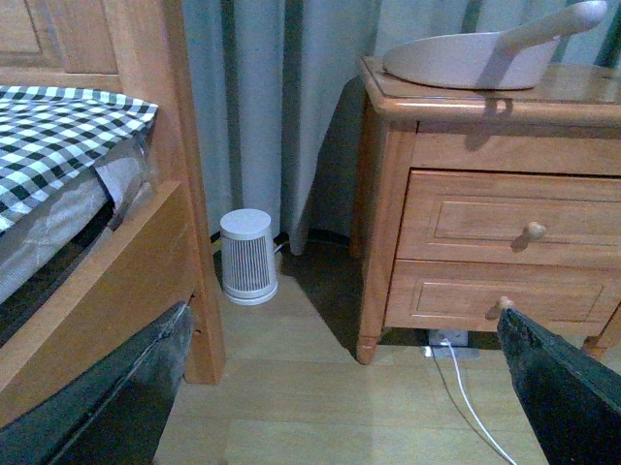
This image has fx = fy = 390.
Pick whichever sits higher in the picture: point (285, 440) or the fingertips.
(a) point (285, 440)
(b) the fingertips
b
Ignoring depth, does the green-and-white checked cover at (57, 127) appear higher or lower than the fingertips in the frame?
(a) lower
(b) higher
b
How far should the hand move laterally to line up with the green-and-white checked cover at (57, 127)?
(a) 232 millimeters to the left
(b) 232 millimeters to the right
a
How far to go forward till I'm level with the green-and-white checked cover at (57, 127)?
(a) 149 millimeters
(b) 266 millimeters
b
